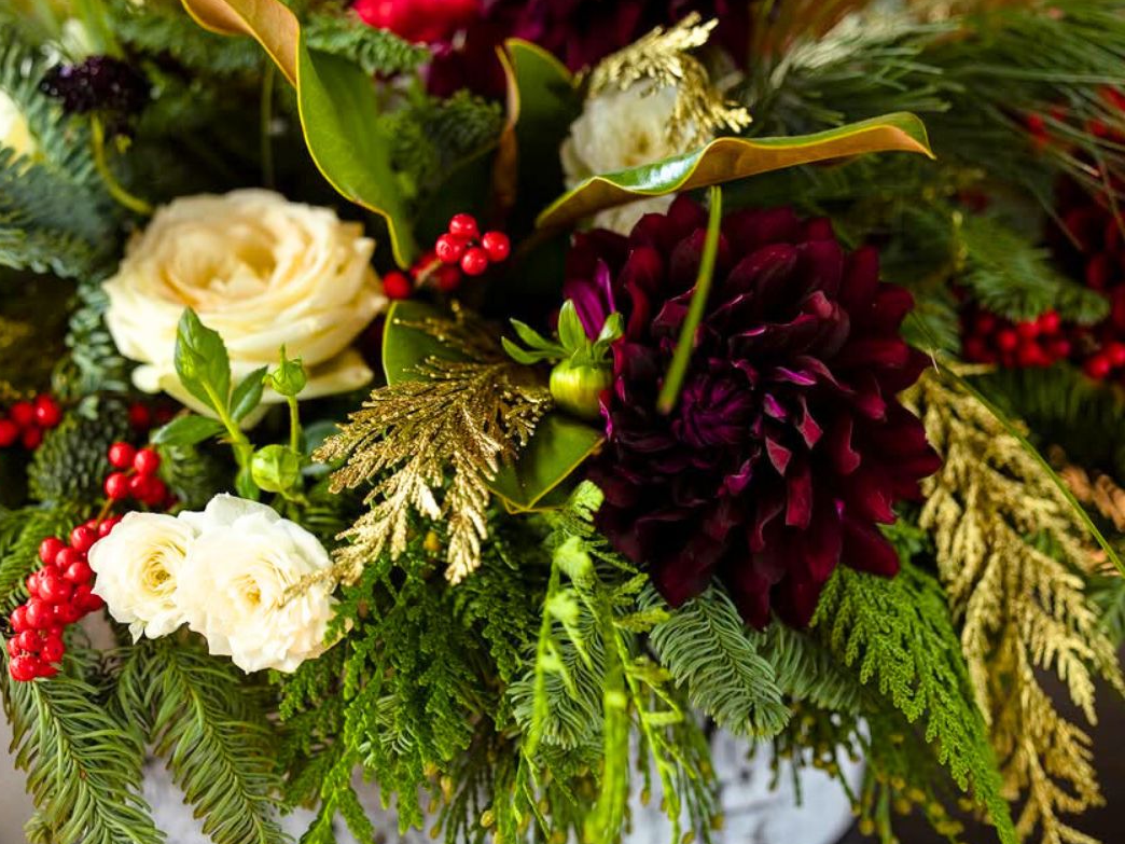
distance from camera to the magnolia leaf at 735,162 (inches) = 17
distance camera to the spot at pixel 1089,309 (inches) = 23
the gold painted cedar sprig at 433,445 distance from the burgundy dahlia at 751,406 (inches) = 3
closest to lens, the cream rose at 247,288 or the gold painted cedar sprig at 433,445 = gold painted cedar sprig
the spot at pixel 83,100 depth value (inches) = 21
the burgundy dahlia at 751,406 depth from viewpoint (inches) = 17
